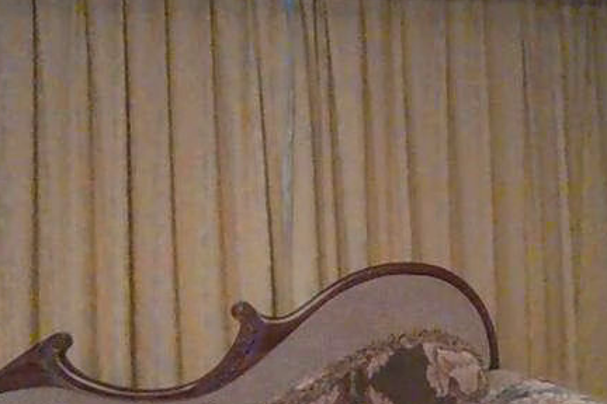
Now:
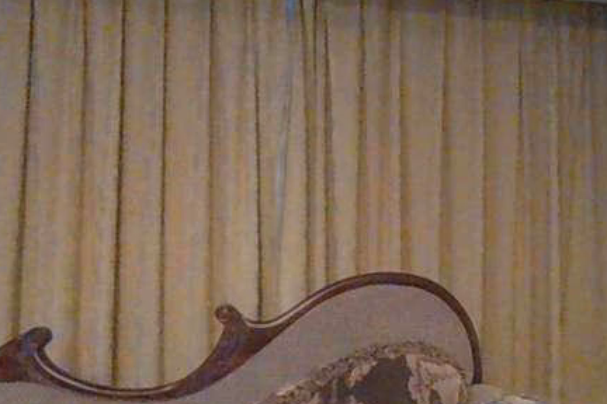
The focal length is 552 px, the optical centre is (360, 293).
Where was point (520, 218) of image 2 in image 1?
[530, 202]
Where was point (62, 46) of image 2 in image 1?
[66, 54]
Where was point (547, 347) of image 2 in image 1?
[562, 330]
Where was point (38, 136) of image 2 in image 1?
[47, 144]
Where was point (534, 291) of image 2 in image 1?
[547, 274]
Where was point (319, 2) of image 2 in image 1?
out of view
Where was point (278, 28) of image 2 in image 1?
[279, 24]
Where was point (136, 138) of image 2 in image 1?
[144, 141]
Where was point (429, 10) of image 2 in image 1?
out of view
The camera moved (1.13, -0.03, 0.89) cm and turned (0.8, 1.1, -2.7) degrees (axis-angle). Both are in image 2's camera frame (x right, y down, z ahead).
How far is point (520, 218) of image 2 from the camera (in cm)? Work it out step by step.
In image 1: (530, 202)
Lens distortion: small
With the camera's turn undone = (530, 202) rotated by (-0.8, -1.1, 2.7) degrees = (522, 218)
Disparity in x = 522 - 520 = 2 px, too small to triangulate
Depth ≈ 236.2 cm
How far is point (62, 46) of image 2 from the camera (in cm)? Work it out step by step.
In image 1: (66, 54)
Lens distortion: small
With the camera's turn undone = (66, 54) rotated by (-0.8, -1.1, 2.7) degrees = (66, 47)
Disparity in x = 66 - 62 = 4 px, too small to triangulate
Depth ≈ 212.2 cm
